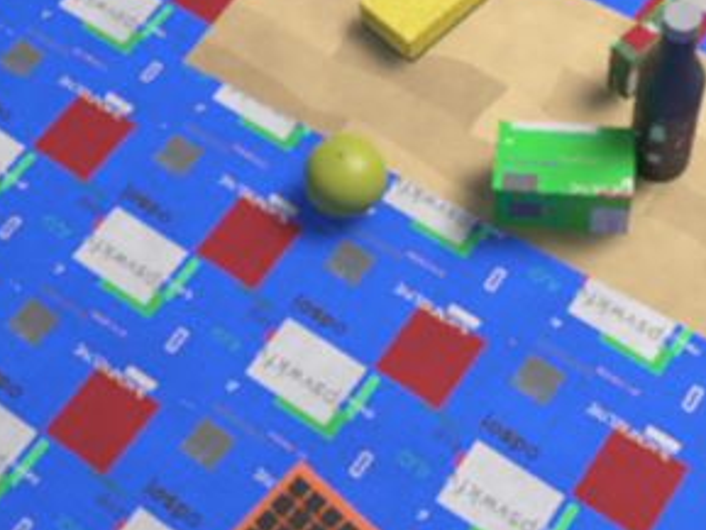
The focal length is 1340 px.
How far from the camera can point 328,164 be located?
3.964ft

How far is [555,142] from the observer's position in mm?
1185

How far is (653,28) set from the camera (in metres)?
1.229

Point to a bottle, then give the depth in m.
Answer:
[670, 96], 1.107 m

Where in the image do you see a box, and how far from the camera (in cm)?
(563,177), 117.0 cm

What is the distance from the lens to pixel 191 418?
1199 mm

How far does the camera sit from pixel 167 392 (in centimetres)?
121.2

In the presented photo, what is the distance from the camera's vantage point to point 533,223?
1.225 metres

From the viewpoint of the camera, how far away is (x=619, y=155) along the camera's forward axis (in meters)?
1.173

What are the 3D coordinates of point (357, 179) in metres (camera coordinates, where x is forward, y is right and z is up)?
(1.205, 0.005, 0.077)

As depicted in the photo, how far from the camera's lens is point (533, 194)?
117.2 centimetres
